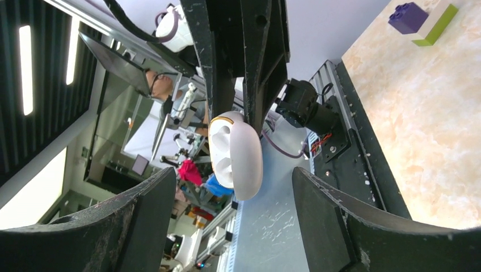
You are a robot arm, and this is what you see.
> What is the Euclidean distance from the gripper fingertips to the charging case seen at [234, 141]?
1.9 centimeters
